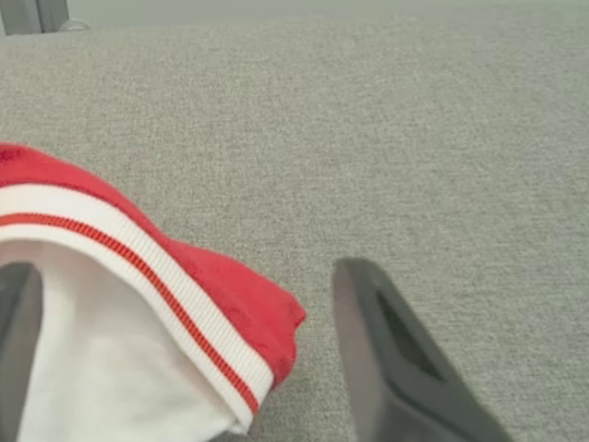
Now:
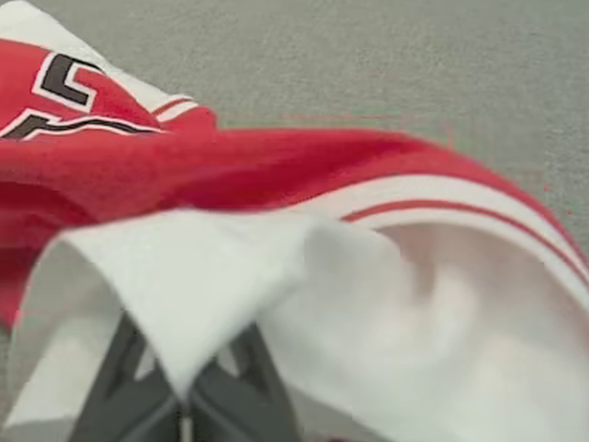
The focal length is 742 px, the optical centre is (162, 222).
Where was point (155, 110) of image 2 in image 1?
out of view
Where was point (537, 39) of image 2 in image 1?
[214, 52]
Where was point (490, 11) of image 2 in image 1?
[179, 36]
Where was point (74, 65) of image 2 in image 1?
out of view
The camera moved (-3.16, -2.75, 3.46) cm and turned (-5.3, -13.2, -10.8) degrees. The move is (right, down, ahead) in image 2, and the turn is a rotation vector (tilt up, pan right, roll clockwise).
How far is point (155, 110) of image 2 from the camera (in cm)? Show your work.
Match in image 1: out of view, so can't triangulate
Estimated depth ≈ 24.6 cm
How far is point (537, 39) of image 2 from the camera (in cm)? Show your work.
Match in image 1: (214, 52)
Lens distortion: small
Corrected for the turn = (214, 52) rotated by (5.3, 13.2, 10.8) degrees = (436, -2)
Parallax in x = 436 - 537 = -101 px
Pixels from centre = 436 - 162 = 274 px
Depth = (focal length · move right - pixels from centre · move ahead) / parallax = (742 · (-3.16) - 274 · 3.46) / (-101) = (-2344.72 - 948.04) / (-101) = -3292.76 / (-101) = 32.6 cm
